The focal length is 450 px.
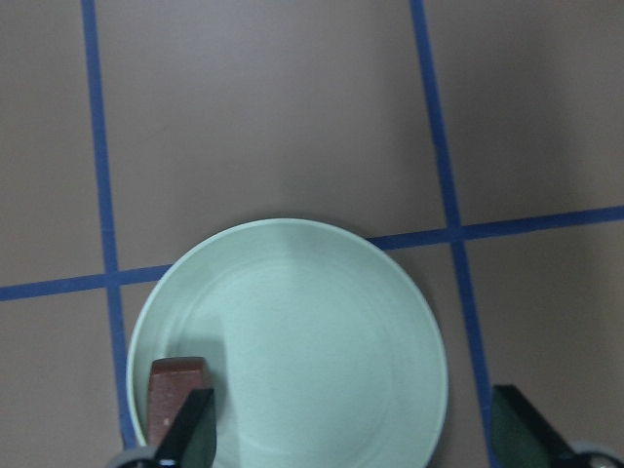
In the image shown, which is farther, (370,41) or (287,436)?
(370,41)

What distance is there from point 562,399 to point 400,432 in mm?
111

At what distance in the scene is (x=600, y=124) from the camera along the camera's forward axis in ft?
1.030

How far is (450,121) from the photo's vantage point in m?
0.317

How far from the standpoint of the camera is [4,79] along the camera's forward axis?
32.9 cm

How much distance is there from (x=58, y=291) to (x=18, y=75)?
0.529ft

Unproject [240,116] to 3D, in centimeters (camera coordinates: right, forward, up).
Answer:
(-5.4, 32.2, 8.3)

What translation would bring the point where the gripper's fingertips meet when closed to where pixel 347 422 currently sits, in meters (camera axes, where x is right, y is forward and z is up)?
(0.009, 0.138, -0.067)

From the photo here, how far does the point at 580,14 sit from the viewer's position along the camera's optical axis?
1.053 feet

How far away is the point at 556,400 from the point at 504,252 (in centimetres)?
10.3

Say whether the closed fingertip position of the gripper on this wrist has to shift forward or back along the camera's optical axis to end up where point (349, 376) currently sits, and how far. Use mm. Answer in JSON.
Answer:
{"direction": "forward", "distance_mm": 141}

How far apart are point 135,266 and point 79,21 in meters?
0.186

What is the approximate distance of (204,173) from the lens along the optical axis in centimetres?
31.9

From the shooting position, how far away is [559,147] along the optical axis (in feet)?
1.028

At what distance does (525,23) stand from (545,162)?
4.00 inches

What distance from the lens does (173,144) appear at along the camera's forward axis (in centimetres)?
32.1

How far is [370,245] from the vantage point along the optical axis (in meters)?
0.286

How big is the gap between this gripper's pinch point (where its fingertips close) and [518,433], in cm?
5.7

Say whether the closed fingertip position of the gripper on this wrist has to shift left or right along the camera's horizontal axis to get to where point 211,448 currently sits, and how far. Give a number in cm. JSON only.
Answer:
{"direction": "left", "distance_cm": 4.5}

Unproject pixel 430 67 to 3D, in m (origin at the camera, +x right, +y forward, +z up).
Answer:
(0.081, 0.321, 0.118)

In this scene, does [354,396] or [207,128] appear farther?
[207,128]

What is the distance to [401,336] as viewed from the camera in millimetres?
298

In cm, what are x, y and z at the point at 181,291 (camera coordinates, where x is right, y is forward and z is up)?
(-8.9, 29.8, -3.8)

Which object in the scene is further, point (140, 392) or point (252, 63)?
point (252, 63)

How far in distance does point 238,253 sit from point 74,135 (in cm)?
15.0
